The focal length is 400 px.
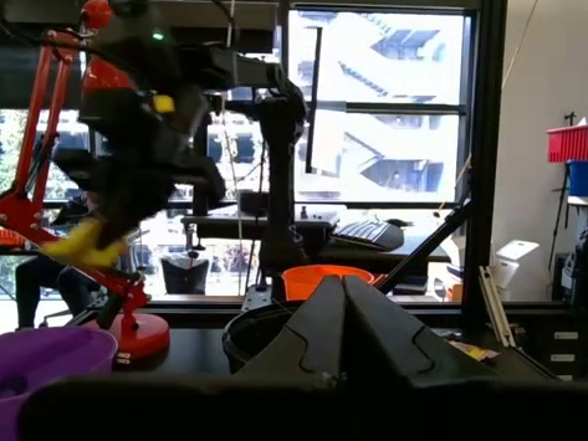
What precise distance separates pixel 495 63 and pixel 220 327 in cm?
66.8

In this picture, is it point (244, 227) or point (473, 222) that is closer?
point (473, 222)

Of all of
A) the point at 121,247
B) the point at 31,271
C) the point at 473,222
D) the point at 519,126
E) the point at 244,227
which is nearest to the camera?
the point at 121,247

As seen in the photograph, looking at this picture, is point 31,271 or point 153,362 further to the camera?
point 31,271

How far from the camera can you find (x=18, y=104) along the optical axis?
3.146 metres

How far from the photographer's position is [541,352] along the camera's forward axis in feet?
2.479

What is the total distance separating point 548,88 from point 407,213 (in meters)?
1.400

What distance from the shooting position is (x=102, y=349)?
38.7cm

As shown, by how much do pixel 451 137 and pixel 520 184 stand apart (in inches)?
27.01

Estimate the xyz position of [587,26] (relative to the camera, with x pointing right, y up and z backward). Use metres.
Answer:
(2.167, 1.434, -2.979)

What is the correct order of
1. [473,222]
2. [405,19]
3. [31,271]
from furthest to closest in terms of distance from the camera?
[405,19] → [31,271] → [473,222]

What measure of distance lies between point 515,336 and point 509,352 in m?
0.156

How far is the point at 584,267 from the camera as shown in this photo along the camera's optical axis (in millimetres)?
771

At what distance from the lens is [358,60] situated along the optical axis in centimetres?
342.0

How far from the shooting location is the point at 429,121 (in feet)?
11.312

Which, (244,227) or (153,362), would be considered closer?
(153,362)

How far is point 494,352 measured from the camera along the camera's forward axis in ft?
2.017

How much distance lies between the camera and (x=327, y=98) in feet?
11.314

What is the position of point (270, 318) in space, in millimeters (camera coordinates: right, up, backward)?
(-25, -102, -417)

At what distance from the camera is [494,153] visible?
717 millimetres

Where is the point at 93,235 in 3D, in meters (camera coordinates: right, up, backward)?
(-0.187, -0.014, -0.372)

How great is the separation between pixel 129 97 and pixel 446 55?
362.3 centimetres

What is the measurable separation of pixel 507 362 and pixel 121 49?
63.9 centimetres
